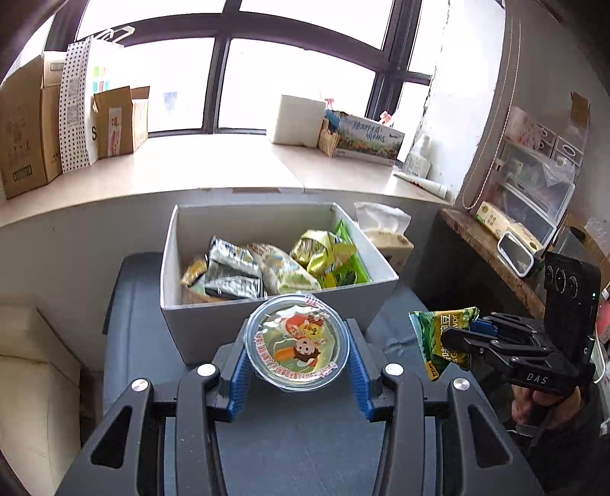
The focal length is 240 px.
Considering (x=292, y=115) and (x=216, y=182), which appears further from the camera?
(x=292, y=115)

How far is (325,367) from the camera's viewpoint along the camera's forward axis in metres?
0.098

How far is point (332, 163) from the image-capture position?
2.126ft

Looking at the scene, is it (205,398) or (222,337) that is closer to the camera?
(205,398)

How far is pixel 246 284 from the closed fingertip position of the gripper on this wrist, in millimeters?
183

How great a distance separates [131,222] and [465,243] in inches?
45.84

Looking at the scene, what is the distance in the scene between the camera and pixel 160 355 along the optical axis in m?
0.262

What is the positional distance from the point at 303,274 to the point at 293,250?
0.074 meters

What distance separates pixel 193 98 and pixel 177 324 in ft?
2.830

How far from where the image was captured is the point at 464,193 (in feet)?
2.045

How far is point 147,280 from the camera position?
13.88 inches

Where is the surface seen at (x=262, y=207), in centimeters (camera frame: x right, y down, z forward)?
(-6.5, -9.6, 38.5)

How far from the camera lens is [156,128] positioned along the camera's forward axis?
0.662 metres

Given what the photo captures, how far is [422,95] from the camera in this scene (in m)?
0.670

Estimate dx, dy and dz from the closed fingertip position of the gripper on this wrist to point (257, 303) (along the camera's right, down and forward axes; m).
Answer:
(-0.042, 0.003, 0.094)

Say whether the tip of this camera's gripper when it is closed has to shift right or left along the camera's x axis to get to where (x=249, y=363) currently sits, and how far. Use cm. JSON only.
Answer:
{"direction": "left", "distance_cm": 2.3}

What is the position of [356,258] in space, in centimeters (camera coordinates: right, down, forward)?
(8.7, -0.9, 36.2)

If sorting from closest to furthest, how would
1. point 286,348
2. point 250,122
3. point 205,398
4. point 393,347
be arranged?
point 205,398
point 286,348
point 393,347
point 250,122

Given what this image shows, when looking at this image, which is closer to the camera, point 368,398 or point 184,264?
point 368,398

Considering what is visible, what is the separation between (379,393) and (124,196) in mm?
446

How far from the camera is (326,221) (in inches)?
17.59

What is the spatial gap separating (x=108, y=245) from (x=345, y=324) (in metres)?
0.472

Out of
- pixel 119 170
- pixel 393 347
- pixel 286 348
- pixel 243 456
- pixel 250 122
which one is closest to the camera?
pixel 286 348

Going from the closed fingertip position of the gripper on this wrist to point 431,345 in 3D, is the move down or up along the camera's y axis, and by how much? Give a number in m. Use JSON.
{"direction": "down", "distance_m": 0.036}

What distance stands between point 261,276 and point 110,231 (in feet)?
1.043

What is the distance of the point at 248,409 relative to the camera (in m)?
0.240

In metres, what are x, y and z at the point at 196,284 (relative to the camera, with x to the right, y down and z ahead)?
(-0.127, 0.024, 0.265)
